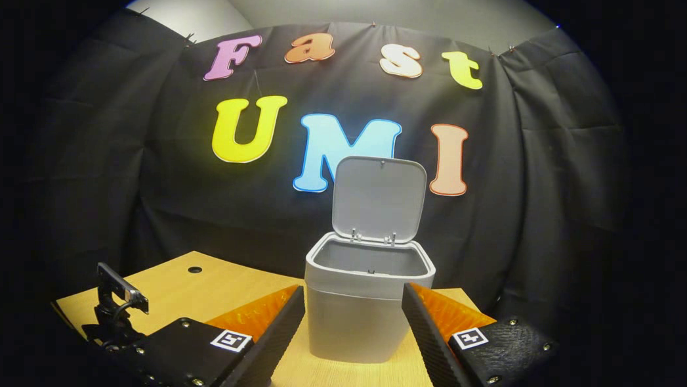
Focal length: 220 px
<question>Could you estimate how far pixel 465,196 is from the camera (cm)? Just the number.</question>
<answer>68.3</answer>
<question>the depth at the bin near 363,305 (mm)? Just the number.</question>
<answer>261</answer>
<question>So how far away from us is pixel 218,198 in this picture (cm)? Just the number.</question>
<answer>68.0</answer>
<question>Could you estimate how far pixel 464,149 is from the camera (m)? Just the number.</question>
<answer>0.674</answer>
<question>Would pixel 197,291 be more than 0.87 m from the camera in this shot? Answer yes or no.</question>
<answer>No.</answer>
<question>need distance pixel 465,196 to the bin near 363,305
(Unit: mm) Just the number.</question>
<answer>625</answer>
